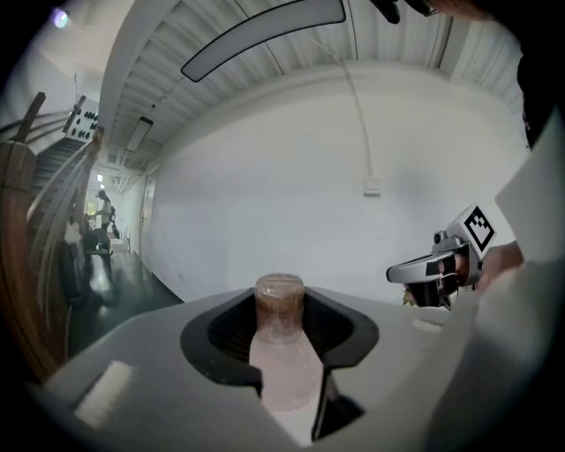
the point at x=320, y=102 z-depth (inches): 30.9
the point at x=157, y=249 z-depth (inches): 68.2
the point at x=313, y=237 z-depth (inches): 29.7
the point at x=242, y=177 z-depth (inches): 40.0
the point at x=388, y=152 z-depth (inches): 23.5
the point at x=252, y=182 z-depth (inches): 38.0
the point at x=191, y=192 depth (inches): 52.5
